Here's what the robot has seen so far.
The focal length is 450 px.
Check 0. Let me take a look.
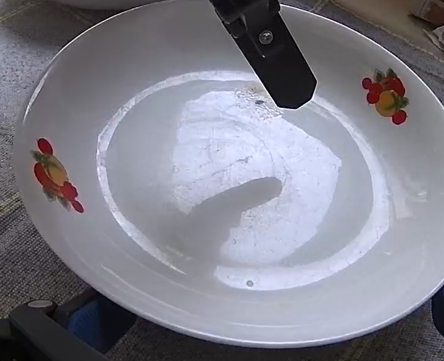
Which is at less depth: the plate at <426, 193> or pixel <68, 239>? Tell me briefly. Pixel <68, 239> is closer to the camera.
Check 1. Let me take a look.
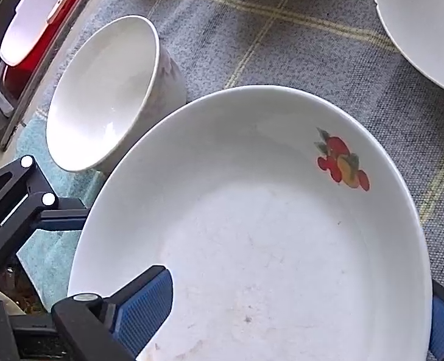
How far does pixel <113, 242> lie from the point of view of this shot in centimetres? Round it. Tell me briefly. 20 cm from the camera.
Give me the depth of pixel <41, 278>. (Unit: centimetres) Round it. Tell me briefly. 35 cm, roughly.
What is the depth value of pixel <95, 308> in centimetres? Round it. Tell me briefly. Roughly 10 cm from the viewpoint.
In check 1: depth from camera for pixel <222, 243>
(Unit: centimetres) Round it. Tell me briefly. It's about 18 cm away.
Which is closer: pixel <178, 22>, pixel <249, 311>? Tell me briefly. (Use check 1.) Pixel <249, 311>.
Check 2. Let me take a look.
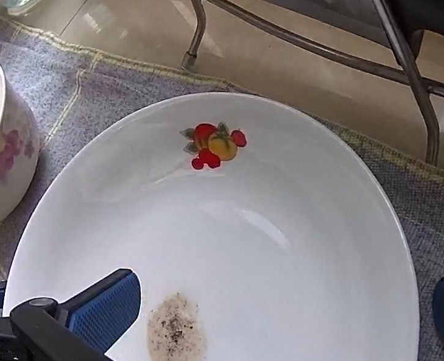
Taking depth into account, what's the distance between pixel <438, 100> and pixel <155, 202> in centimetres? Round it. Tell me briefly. Around 13 cm, point to point.
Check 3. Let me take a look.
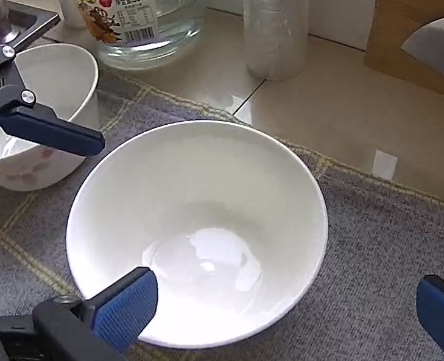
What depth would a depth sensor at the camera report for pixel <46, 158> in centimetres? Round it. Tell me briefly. The camera is 25 cm from pixel <46, 158>.
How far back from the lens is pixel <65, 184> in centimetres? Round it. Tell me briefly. I'd say 28 cm.
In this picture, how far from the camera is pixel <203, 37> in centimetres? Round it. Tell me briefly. Close to 38 cm.
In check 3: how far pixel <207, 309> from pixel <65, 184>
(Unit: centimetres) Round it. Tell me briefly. The distance is about 14 cm.
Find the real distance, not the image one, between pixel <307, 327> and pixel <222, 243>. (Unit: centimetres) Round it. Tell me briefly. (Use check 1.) 5 cm
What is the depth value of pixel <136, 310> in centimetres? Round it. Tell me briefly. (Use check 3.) It's about 13 cm away.
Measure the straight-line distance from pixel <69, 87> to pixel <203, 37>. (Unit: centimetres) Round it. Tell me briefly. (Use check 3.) approx 13 cm
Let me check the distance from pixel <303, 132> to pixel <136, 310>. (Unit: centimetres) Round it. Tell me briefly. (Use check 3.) Close to 20 cm.
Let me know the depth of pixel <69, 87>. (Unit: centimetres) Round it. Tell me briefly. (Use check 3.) I'd say 30 cm.
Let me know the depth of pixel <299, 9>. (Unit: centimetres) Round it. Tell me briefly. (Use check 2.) Roughly 15 cm.
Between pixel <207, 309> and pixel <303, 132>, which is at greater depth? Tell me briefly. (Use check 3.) Pixel <303, 132> lies farther out.
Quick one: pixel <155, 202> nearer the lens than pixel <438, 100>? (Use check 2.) No
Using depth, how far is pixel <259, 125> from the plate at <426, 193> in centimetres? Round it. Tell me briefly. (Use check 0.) 8 cm or so.
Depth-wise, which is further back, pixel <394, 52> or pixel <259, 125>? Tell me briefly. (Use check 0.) The farther one is pixel <394, 52>.
